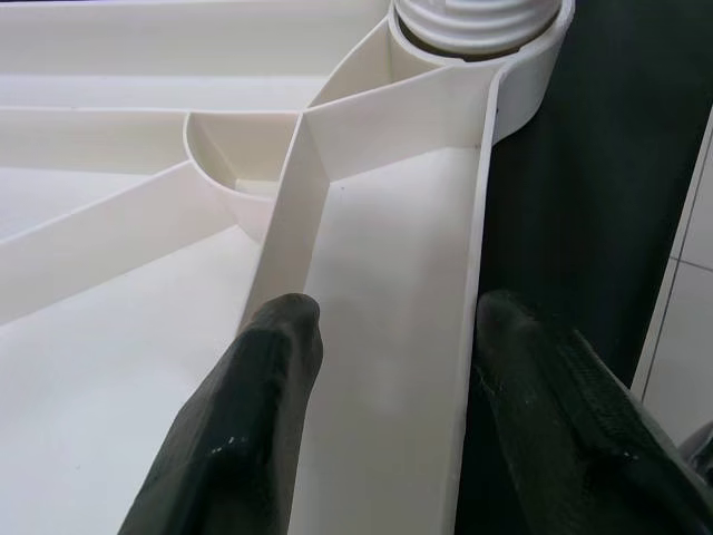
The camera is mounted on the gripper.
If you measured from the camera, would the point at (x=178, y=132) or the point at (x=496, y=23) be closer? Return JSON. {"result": "point at (x=496, y=23)"}
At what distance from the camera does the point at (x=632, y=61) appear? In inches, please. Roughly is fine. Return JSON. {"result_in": 7}
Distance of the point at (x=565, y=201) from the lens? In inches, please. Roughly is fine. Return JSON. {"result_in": 6}
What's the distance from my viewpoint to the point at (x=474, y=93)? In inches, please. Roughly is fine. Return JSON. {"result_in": 6}
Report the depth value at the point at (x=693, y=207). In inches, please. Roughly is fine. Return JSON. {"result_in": 6}
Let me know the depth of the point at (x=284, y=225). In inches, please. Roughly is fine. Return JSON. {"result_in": 6}
